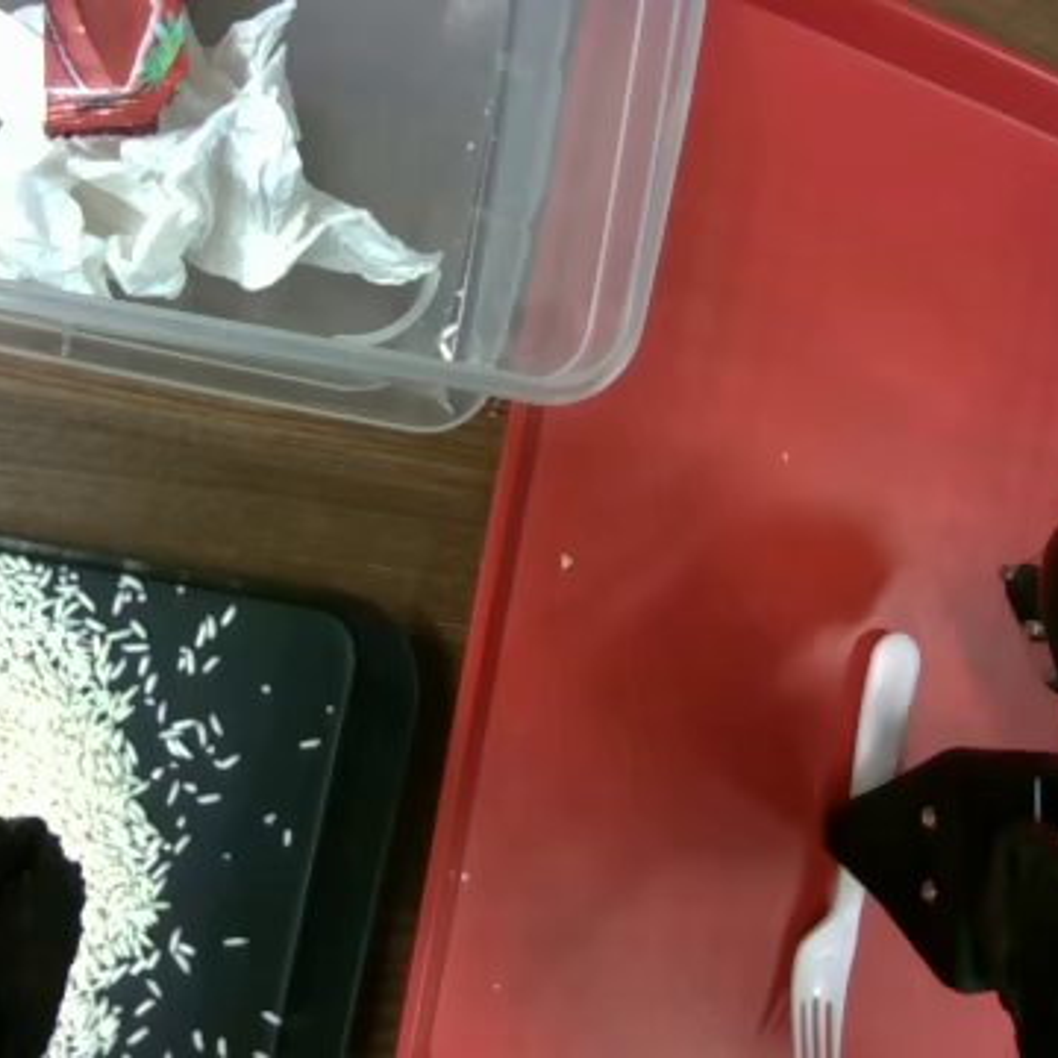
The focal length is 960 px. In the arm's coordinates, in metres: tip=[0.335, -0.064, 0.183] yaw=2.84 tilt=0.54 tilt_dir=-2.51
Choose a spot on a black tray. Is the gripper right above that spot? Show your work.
Black tray: pixel (312, 648)
Where the gripper would land: (307, 627)
Gap right in the picture ≈ 0.001 m
Gap up in the picture ≈ -0.007 m
Picture right, in the arm's axes = (cos(yaw), sin(yaw)) = (cos(2.84), sin(2.84)) = (-0.955, 0.297)
Picture up, in the arm's axes = (-sin(yaw), cos(yaw)) = (-0.297, -0.955)
Move = gap right × picture right + gap up × picture up = 0.001 × (-0.955, 0.297) + (-0.007) × (-0.297, -0.955) = (0.001, 0.007) m
Goal = tip + move = (0.335, -0.064) + (0.001, 0.007) = (0.336, -0.057) m
Length of the move = √(0.001² + 0.007²) = 0.007 m
Lined up (within 0.02 m)? 0.007 < 0.02, so yes
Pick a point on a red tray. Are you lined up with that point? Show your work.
Red tray: pixel (927, 377)
Where the gripper would land: (307, 627)
Gap right in the picture ≈ 0.222 m
Gap up in the picture ≈ 0.084 m
Picture right, in the arm's axes = (cos(yaw), sin(yaw)) = (cos(2.84), sin(2.84)) = (-0.955, 0.297)
Picture up, in the arm's axes = (-sin(yaw), cos(yaw)) = (-0.297, -0.955)
Move = gap right × picture right + gap up × picture up = 0.222 × (-0.955, 0.297) + 0.084 × (-0.297, -0.955) = (-0.237, -0.014) m
Goal = tip + move = (0.335, -0.064) + (-0.237, -0.014) = (0.098, -0.078) m
Length of the move = √((-0.237)² + (-0.014)²) = 0.237 m
Lined up (within 0.02 m)? 0.237 ≥ 0.02, so no
